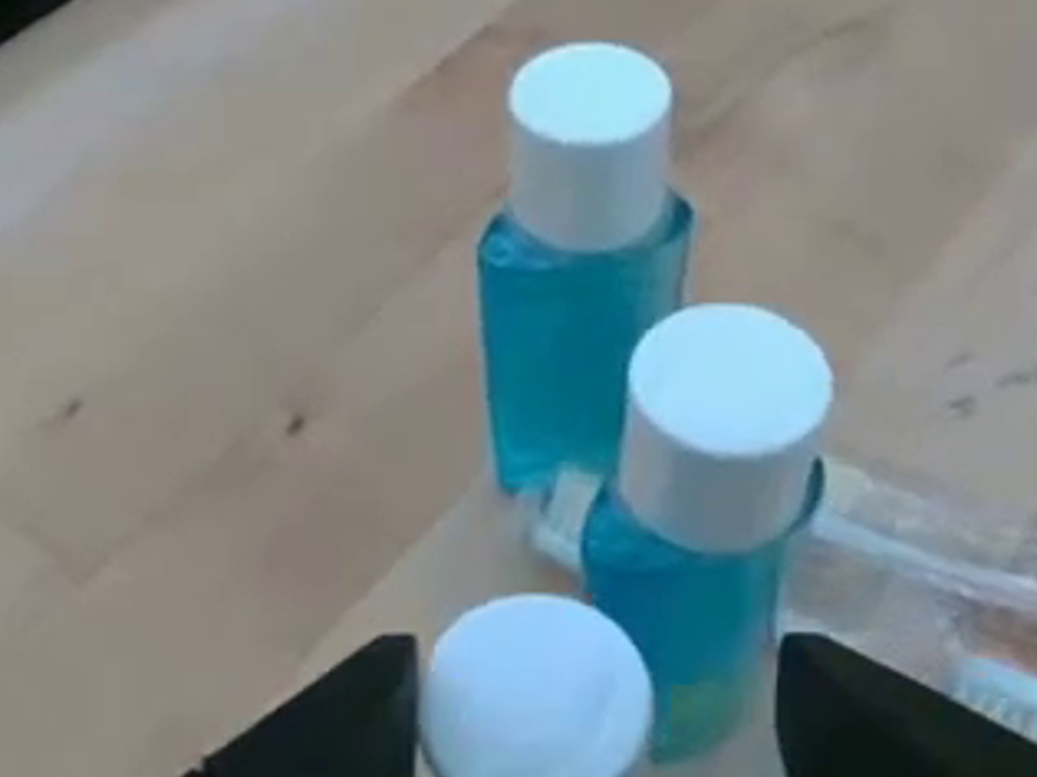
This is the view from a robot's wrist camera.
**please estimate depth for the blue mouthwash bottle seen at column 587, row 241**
roughly 15 cm

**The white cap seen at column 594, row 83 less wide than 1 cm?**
no

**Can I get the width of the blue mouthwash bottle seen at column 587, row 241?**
roughly 3 cm

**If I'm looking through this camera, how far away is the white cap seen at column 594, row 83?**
roughly 14 cm

